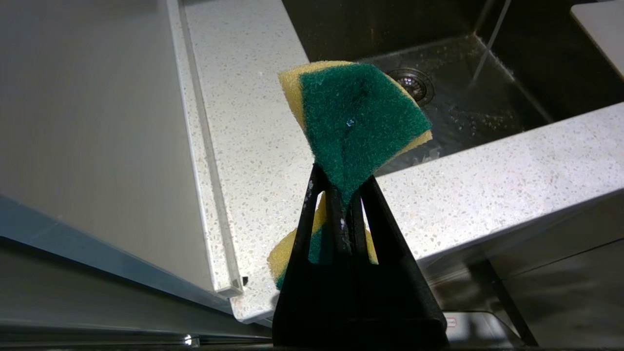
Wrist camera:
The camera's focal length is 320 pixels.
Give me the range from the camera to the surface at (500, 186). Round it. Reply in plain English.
Roughly 0.34 m.
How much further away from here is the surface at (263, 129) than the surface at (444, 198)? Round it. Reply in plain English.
About 0.05 m further away.
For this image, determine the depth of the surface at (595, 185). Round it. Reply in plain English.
Its depth is about 0.34 m.
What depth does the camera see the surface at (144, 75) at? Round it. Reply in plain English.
Roughly 0.32 m from the viewpoint.
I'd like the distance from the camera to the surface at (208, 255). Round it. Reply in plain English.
Close to 0.31 m.
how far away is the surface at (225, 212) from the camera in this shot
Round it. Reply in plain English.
The depth is 0.34 m.
